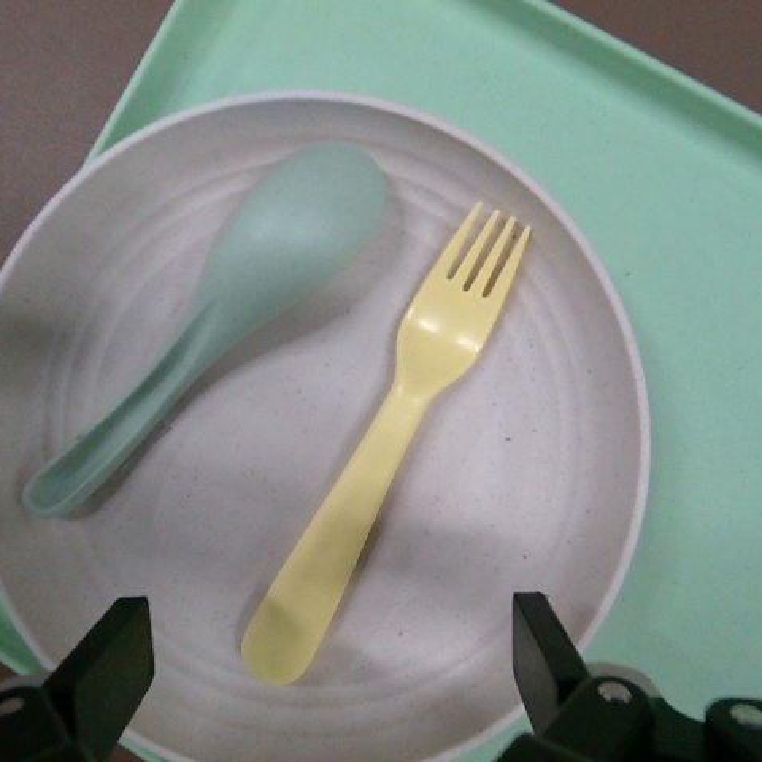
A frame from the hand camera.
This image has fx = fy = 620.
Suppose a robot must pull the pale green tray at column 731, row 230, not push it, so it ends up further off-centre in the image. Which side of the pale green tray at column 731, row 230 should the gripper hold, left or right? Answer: Right.
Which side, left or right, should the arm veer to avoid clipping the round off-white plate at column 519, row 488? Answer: Left.
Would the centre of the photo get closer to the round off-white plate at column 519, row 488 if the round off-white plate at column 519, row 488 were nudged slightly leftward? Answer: Yes.
